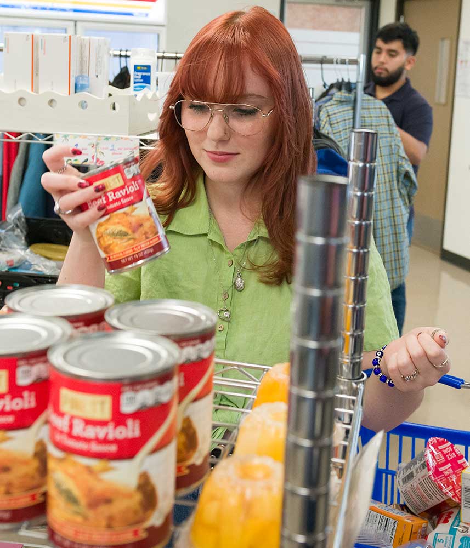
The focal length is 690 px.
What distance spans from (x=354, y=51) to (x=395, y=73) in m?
3.96

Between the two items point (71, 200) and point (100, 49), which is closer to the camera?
point (71, 200)

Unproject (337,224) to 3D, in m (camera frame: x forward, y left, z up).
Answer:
(0.51, -0.08, 0.04)

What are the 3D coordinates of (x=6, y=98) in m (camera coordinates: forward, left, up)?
(1.80, 0.59, 0.46)

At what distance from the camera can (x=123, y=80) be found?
3.69 m

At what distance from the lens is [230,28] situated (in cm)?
139

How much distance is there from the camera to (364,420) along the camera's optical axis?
1.46m

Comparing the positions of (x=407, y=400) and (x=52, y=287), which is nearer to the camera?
(x=52, y=287)

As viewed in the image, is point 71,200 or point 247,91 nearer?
point 71,200

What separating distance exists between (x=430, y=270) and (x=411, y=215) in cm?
273

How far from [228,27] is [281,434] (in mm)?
924

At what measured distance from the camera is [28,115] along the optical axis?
5.95 feet

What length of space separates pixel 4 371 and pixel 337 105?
117 inches

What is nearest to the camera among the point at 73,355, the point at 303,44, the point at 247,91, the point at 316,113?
the point at 73,355

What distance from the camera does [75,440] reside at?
22.4 inches

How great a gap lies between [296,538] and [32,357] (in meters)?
0.28

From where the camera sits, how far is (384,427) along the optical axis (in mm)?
1454

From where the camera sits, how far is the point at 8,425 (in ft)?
2.04

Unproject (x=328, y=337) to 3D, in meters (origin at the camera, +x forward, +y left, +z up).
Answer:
(0.54, -0.07, -0.05)

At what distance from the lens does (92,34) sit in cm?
595

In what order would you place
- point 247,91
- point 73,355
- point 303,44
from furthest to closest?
point 303,44 → point 247,91 → point 73,355

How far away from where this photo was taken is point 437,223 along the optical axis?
7203 mm

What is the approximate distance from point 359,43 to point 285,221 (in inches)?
274
